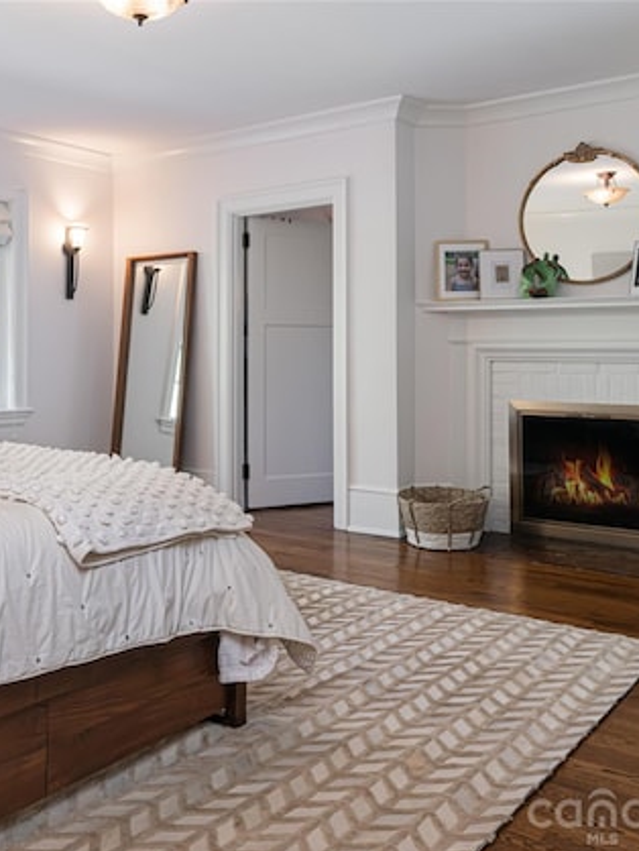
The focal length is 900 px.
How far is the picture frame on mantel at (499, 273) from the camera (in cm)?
513.7
